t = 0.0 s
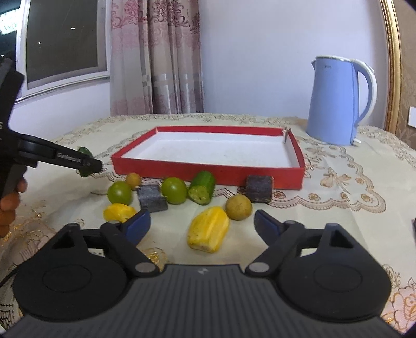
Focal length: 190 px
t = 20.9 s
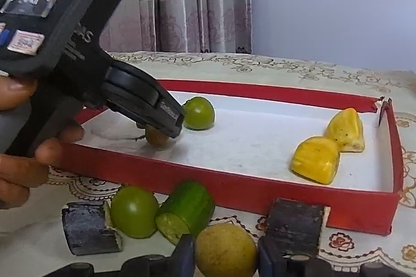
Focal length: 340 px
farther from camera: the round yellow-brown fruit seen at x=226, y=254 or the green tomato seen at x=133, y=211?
The green tomato.
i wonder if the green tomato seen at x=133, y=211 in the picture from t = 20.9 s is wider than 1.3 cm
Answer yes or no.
Yes.
